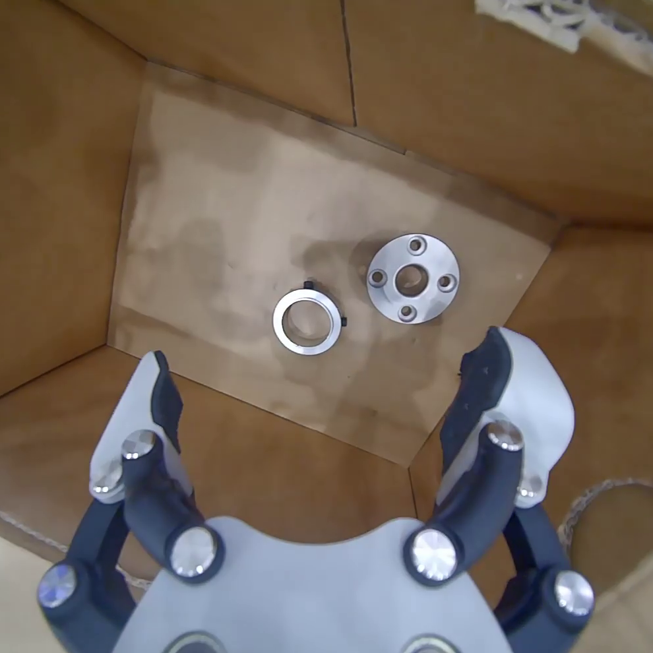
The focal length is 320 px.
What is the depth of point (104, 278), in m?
0.24
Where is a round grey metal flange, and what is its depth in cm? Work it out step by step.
Location: (414, 274)
Endpoints: (380, 311), (446, 245)
Size in the image = √((446 − 380)² + (311 − 245)²) = 93 px
Actual size ≈ 5.6 cm
Distance from the camera = focal length × actual size ÷ size in the image = 320 × 5.6 ÷ 93 = 19.3 cm
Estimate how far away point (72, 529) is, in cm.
14.3
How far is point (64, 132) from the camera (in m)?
0.16
